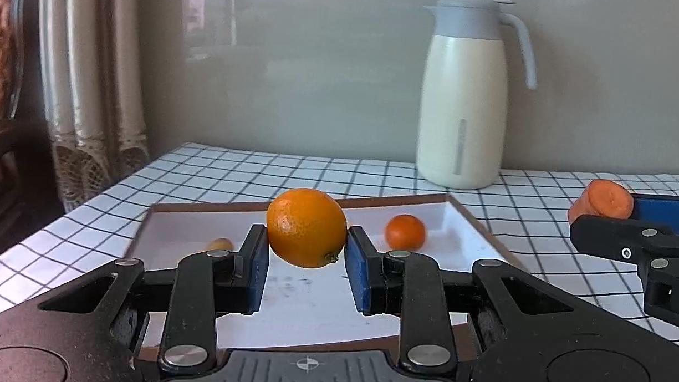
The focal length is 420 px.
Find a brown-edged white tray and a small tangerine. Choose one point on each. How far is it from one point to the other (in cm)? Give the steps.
Brown-edged white tray: pixel (465, 233), depth ≈ 40.4 cm
Small tangerine: pixel (404, 232), depth ≈ 40.1 cm
Offset across the image ≈ 6.8 cm
Depth offset = 40.4 - 40.1 = 0.3 cm
Total distance = √(offset across the image² + depth offset²) = √(6.8² + 0.3²) = 6.8 cm
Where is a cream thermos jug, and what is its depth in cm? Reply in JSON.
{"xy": [465, 95], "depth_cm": 53.7}
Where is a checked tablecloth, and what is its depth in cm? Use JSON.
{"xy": [546, 197], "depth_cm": 53.1}
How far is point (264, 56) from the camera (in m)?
0.724
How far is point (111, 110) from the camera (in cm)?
72.7
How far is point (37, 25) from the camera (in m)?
0.704
